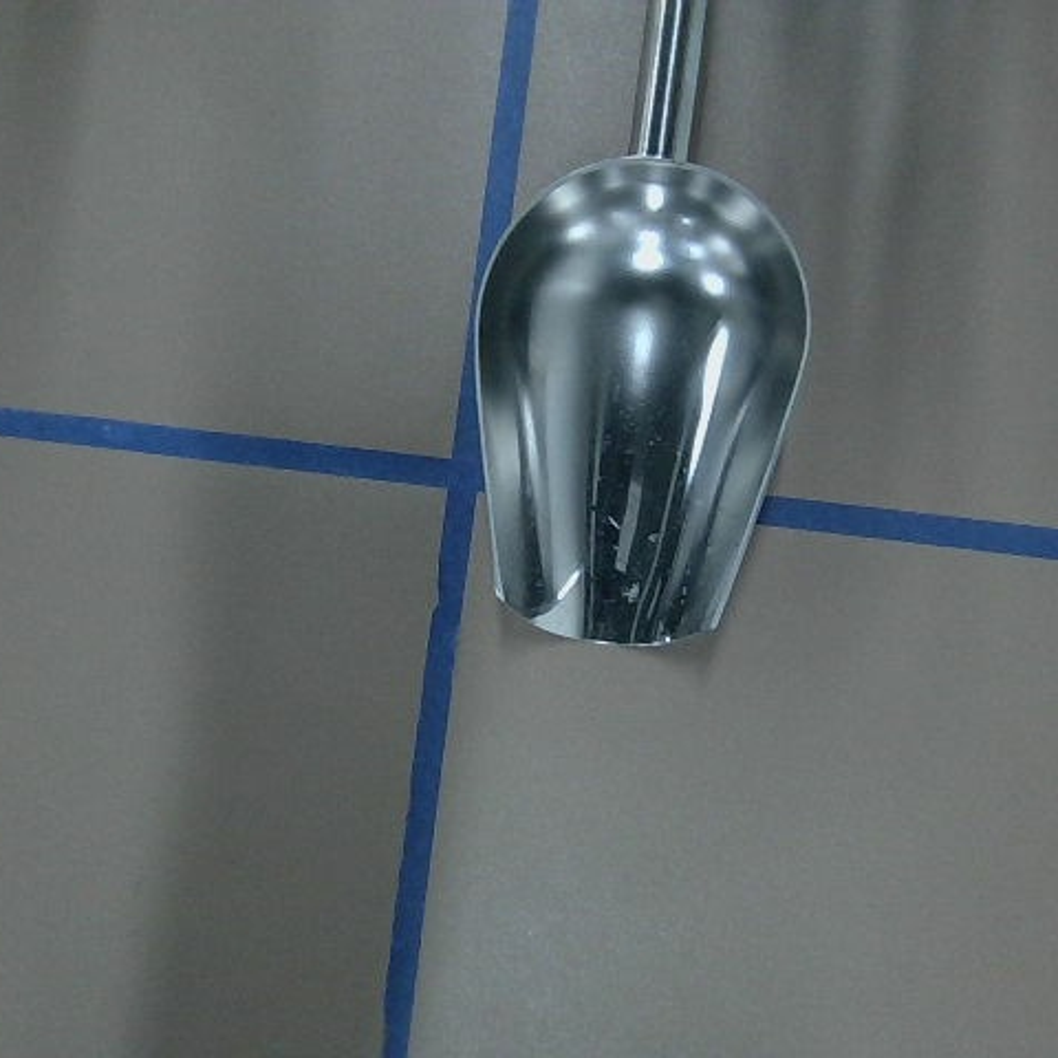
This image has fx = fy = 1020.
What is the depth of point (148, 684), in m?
0.347
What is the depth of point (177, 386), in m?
0.348
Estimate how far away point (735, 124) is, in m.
0.337
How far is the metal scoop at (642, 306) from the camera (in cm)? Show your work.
Real size: about 18.0 cm
Edge pixels: (642, 49), (642, 644)
Size in the image = 644 - 49 = 595 px
Depth = focal length * real size / size in the image = 1020 * 18.0 / 595 = 30.9 cm
